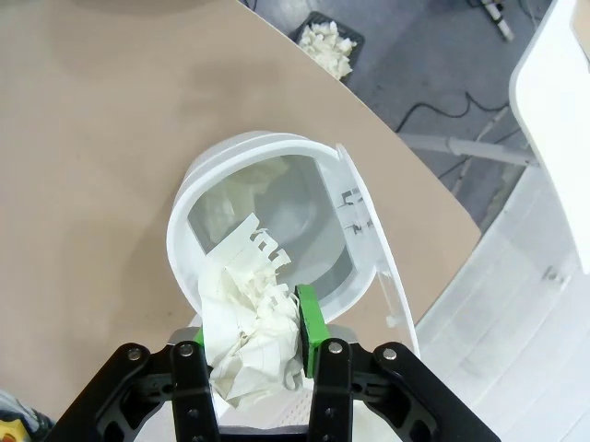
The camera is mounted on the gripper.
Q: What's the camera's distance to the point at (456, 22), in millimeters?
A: The camera is 1201 millimeters from the point at (456, 22).
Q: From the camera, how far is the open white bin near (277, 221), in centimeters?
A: Depth: 33.2 centimeters.
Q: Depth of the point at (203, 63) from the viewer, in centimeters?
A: The camera is 27.2 centimeters from the point at (203, 63).
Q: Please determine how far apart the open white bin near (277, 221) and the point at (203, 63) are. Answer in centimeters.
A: I get 16.8 centimeters.
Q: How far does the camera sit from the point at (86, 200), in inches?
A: Looks like 11.1 inches.
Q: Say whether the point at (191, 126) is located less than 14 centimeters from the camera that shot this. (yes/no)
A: No.
